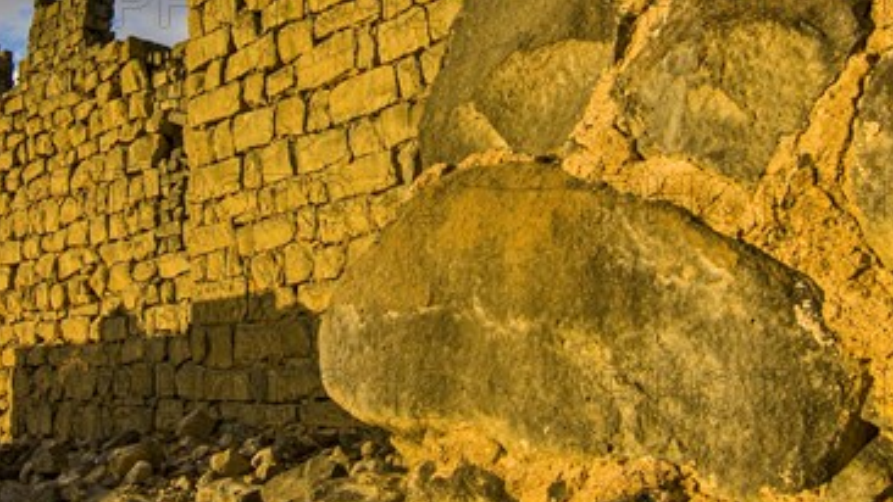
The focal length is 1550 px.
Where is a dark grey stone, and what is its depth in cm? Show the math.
Pixel: (589, 335)
Opposite edges: (345, 276), (857, 393)
Span in the image = √((857 - 345)² + (393 - 276)²) = 525 px
Real span ≈ 50.0 cm
Depth = focal length × real span / span in the image = 1550 × 50.0 / 525 = 147.6 cm
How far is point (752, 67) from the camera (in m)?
1.458
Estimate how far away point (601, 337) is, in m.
1.462
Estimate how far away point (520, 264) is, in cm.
151.9
